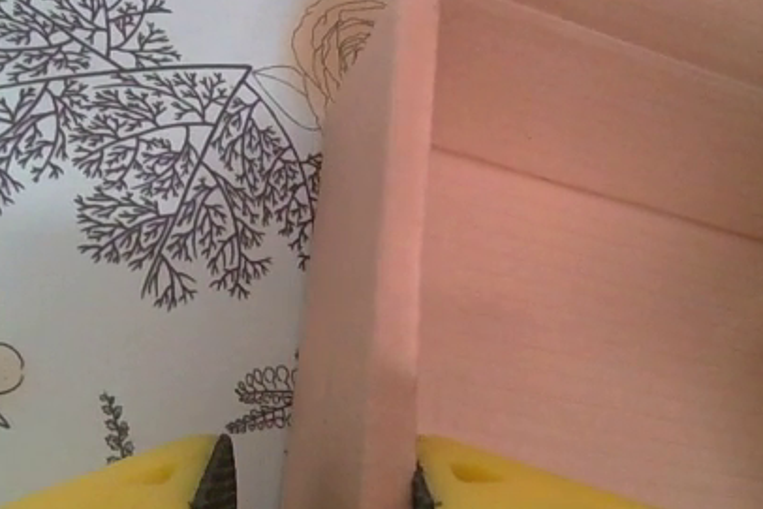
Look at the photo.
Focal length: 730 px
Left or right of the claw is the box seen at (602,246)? Pretty sure it's right.
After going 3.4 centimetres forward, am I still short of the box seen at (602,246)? yes
